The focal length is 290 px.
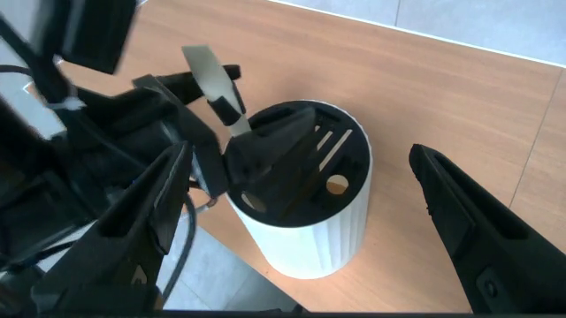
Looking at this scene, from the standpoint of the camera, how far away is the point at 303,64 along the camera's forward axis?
2.177ft

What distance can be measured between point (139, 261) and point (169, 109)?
0.14 metres

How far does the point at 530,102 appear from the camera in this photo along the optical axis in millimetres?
509

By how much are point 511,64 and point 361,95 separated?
0.29m

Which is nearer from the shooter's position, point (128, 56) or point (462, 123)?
point (462, 123)

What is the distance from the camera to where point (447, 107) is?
1.717 feet

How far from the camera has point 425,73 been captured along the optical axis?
0.57m

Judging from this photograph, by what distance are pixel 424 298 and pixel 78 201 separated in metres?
0.40

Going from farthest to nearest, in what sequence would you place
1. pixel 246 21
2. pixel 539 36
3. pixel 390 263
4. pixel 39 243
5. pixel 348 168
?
pixel 246 21, pixel 539 36, pixel 390 263, pixel 348 168, pixel 39 243

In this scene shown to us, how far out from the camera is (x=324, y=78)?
628mm

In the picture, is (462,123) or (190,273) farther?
(190,273)

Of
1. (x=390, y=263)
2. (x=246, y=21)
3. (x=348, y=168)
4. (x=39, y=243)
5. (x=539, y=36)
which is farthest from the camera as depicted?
(x=246, y=21)

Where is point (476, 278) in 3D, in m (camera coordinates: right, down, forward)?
(0.057, 0.036, 0.083)

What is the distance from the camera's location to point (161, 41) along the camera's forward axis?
0.83 meters

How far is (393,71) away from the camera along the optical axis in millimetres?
595

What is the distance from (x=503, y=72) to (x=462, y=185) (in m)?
0.61

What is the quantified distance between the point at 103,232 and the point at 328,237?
0.22m

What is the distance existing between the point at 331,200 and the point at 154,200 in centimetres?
18.2

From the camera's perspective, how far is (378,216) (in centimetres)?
43.8

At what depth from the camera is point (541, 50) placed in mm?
546

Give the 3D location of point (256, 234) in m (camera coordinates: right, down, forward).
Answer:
(-0.023, 0.077, 0.288)

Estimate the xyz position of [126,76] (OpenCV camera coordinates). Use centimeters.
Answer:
(-40.7, -21.3, 75.9)
